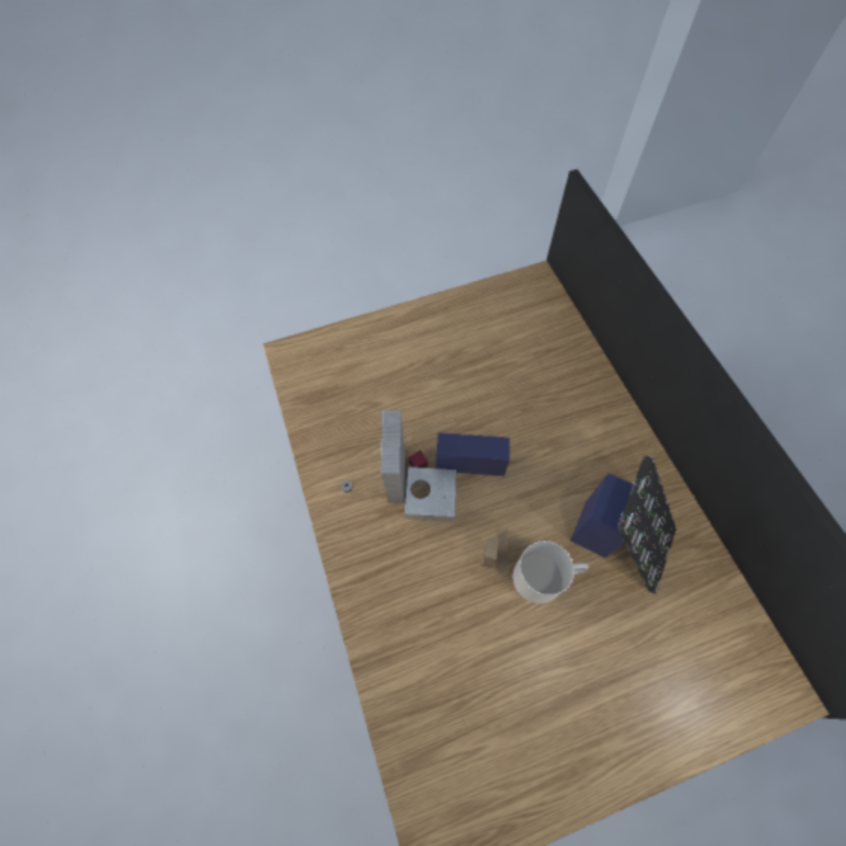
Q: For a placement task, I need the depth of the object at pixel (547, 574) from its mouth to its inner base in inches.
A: 3.6
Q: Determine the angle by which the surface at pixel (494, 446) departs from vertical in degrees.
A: 90
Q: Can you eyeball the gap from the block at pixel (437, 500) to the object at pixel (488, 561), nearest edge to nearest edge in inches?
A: 3.1
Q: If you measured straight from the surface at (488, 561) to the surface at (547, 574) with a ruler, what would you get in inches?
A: 5.0
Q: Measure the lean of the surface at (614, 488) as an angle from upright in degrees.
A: 90
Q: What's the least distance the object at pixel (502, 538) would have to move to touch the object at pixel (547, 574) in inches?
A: 0.6
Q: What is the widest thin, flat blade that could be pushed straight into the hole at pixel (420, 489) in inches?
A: 1.6
